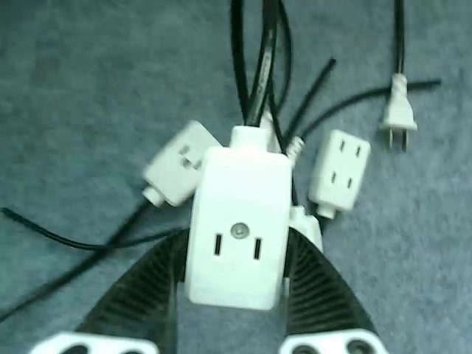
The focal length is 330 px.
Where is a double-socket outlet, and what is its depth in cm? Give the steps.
Position in the image: (339, 169)
Edge pixels: (313, 167), (361, 183)
Size in pixels = √((361 - 313)² + (183 - 167)²) = 51 px
Actual size ≈ 3.2 cm
Depth = focal length × actual size / size in pixels = 330 × 3.2 / 51 = 20.7 cm
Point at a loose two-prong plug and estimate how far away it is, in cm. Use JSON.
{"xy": [398, 110], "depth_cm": 22.8}
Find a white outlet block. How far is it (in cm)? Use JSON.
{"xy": [237, 222], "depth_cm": 11.2}
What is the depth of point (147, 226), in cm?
20.5
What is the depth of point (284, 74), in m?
0.228
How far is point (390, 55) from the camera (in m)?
0.242
